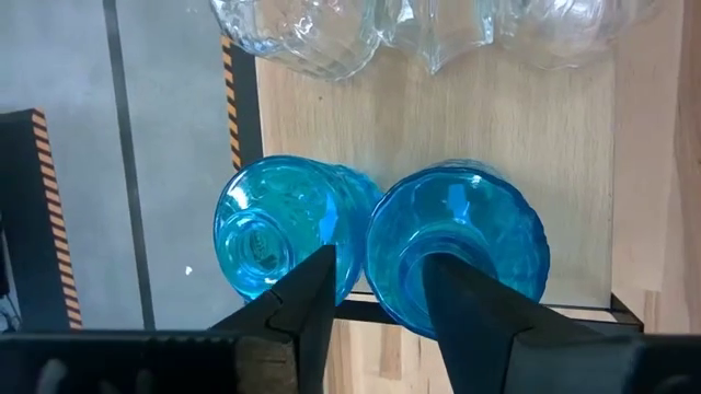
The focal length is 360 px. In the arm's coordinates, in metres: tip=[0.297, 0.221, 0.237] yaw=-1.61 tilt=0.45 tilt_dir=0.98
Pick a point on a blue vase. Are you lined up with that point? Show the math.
Blue vase: at (408, 235)
Spot straight below the gripper: (385, 261)
Offset right in the image ≈ 0.006 m
Offset up in the image ≈ 0.008 m
Image right, in the arm's axes = (cos(yaw), sin(yaw)) = (cos(-1.61), sin(-1.61)) = (-0.039, -0.999)
Image up, in the arm's axes = (-sin(yaw), cos(yaw)) = (0.999, -0.039)
Move = offset right × image right + offset up × image up = 0.006 × (-0.039, -0.999) + 0.008 × (0.999, -0.039) = (0.008, -0.006) m
Target = tip + move = (0.297, 0.221) + (0.008, -0.006) = (0.305, 0.215) m
Distance to move = √(0.008² + (-0.006)²) = 0.010 m
Lined up (within 0.02 m)? 0.010 < 0.02, so yes
